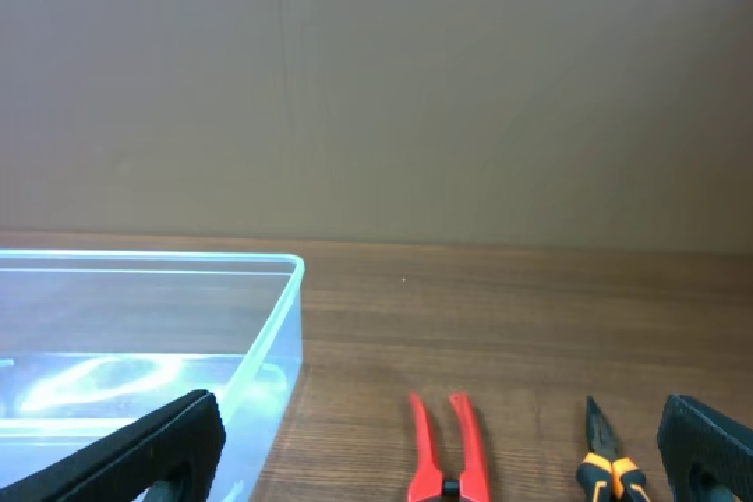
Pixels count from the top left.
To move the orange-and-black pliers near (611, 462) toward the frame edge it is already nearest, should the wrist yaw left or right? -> Left
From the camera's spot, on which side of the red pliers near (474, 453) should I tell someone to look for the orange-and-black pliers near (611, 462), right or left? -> Right
